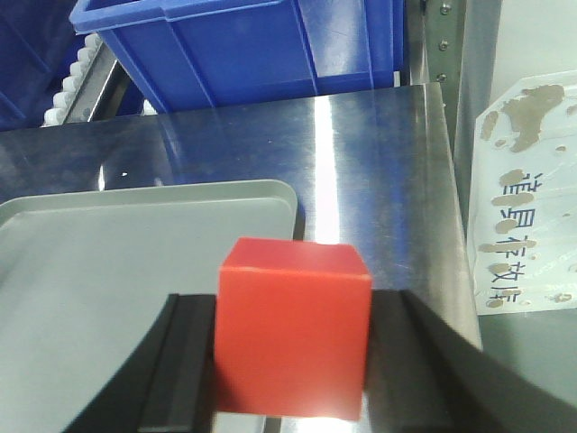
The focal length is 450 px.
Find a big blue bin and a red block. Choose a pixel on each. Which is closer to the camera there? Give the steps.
Big blue bin: at (193, 53), depth ≈ 50.6 cm
Red block: at (293, 301), depth ≈ 9.6 cm
Comparison: 9.6 < 50.6
Closer to the camera: red block
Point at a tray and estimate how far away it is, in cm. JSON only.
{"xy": [93, 262], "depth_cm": 41.5}
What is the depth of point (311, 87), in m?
0.531
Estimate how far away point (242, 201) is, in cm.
41.9
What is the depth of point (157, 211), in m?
0.440
